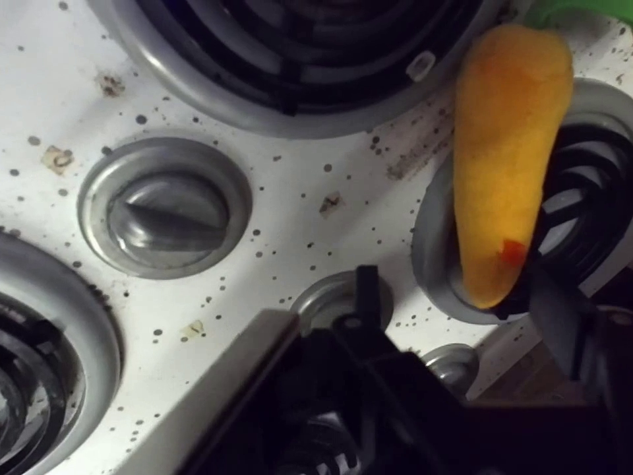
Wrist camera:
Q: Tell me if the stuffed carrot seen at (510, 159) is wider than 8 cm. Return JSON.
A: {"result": false}
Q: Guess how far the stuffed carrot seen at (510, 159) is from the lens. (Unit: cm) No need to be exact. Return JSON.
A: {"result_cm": 16}
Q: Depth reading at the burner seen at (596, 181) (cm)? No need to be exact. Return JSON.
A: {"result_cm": 23}
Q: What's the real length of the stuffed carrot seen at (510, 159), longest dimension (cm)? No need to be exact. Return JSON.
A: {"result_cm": 10}
